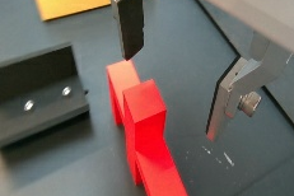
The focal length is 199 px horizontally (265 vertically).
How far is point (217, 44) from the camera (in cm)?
38.0
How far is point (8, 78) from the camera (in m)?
0.26
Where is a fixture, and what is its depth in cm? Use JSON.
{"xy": [38, 97], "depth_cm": 28.2}
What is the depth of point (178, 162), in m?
0.27
